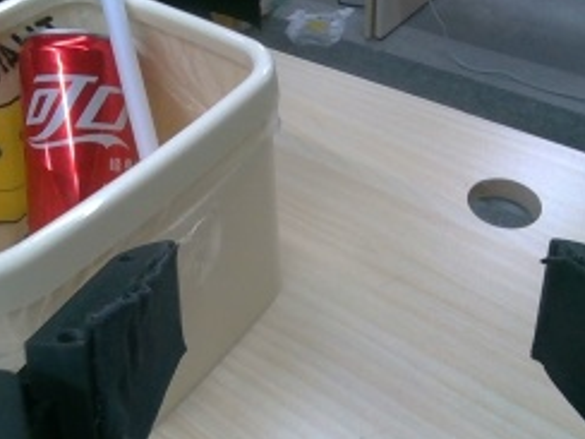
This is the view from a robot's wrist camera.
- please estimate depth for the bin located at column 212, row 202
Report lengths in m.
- The camera is 0.209 metres from the bin located at column 212, row 202.
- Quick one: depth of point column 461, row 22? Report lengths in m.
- It's roughly 1.795 metres from the lens.
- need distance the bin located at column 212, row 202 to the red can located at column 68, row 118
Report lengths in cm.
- 9.6 centimetres
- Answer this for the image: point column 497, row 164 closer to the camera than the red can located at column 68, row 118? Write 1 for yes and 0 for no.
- 0
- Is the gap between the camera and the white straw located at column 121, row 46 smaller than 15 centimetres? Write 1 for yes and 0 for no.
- 0
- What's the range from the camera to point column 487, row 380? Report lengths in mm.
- Estimated at 268 millimetres.
